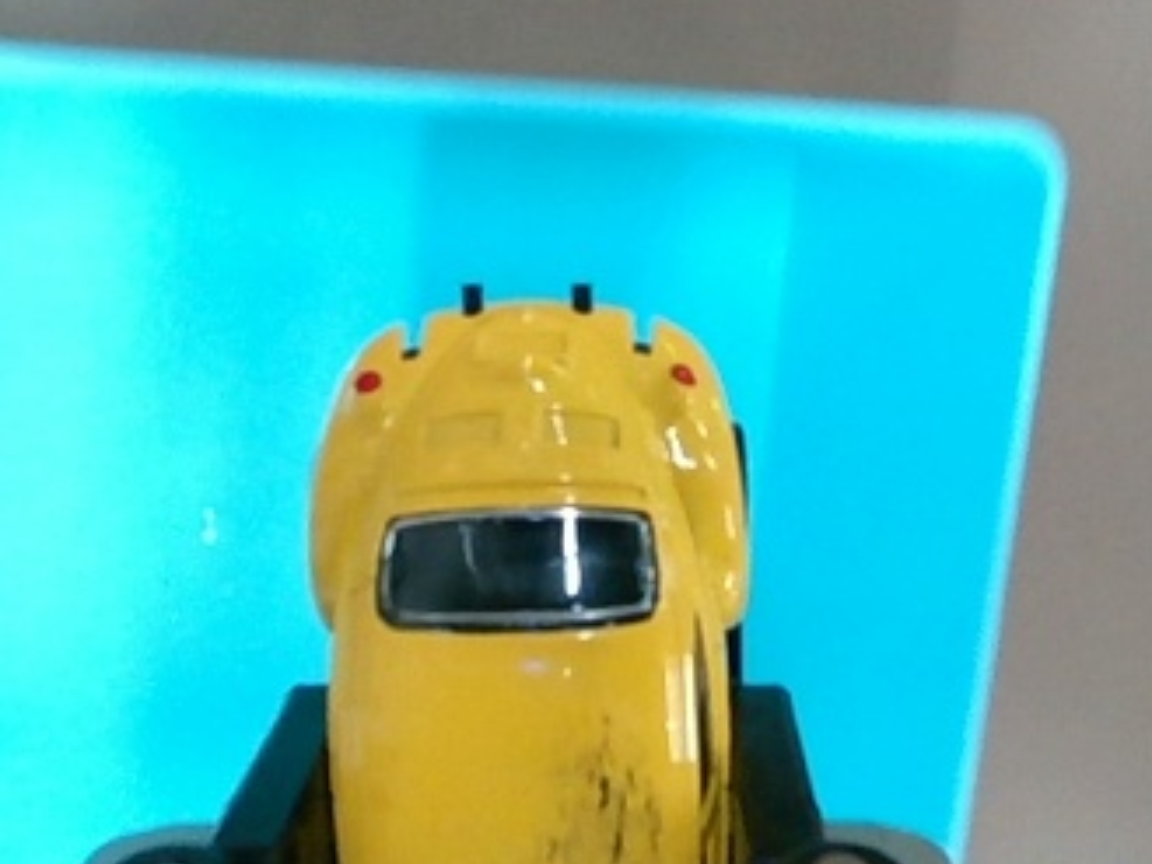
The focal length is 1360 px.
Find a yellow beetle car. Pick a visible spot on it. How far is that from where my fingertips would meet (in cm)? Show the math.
Where the fingertips would meet: at (535, 758), depth ≈ 16.4 cm
Yellow beetle car: at (526, 484), depth ≈ 12.9 cm
Forward = object depth - fingertip depth = 12.9 - 16.4 = -3.5 cm
Right of the fingertips ≈ 0.2 cm
Down from the fingertips ≈ -4.0 cm
Straight-line distance = √(forward² + right² + down²) = √((-3.5)² + 0.2² + (-4.0)²) = 5.3 cm
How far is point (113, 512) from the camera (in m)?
0.323
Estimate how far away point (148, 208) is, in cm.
31.2
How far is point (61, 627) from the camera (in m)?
0.324
